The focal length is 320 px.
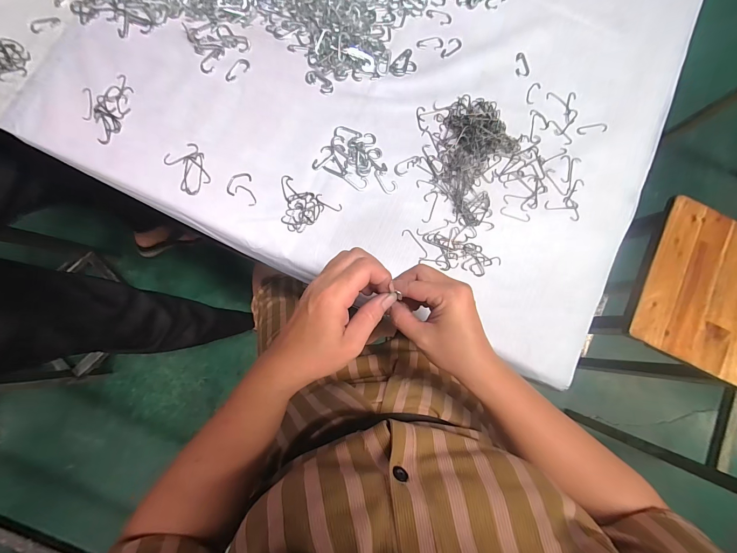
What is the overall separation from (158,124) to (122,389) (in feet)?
3.398

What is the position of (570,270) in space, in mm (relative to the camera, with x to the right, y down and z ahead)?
(256, -8, 409)

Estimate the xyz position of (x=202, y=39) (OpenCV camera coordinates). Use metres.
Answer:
(-0.218, -0.312, 0.425)

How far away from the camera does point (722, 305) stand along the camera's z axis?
593mm

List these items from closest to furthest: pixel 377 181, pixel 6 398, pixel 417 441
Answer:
pixel 417 441 < pixel 377 181 < pixel 6 398

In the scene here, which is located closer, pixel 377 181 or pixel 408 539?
pixel 408 539

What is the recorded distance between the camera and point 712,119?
117.5 centimetres

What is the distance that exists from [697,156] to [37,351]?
82.42 inches

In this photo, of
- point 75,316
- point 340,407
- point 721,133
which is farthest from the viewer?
point 721,133

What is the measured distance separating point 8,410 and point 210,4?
1.371 metres

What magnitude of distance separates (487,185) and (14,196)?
81.5cm

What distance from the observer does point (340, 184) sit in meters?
0.411

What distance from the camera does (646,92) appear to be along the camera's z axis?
449mm

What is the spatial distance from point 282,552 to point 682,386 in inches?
59.06

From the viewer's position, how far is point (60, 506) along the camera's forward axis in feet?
3.292

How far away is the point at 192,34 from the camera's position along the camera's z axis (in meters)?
0.425

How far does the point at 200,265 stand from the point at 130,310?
17.94 inches

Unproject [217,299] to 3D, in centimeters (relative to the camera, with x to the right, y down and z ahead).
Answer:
(-51.6, 7.8, 110.4)

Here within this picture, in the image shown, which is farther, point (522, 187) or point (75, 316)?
point (75, 316)

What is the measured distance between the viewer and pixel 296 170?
1.348 feet

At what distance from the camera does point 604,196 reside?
1.394ft

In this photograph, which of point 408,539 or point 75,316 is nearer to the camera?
point 408,539

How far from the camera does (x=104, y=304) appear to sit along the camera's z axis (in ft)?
2.064
